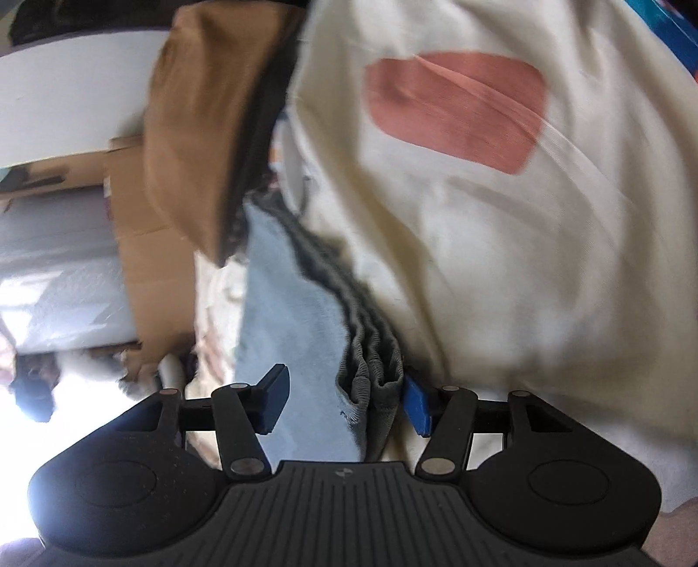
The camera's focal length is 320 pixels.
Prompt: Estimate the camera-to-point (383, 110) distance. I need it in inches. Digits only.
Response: 5.1

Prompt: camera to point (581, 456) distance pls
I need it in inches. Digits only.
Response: 1.9

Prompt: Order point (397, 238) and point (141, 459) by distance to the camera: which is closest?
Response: point (141, 459)

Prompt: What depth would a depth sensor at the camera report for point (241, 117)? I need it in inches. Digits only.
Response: 8.7

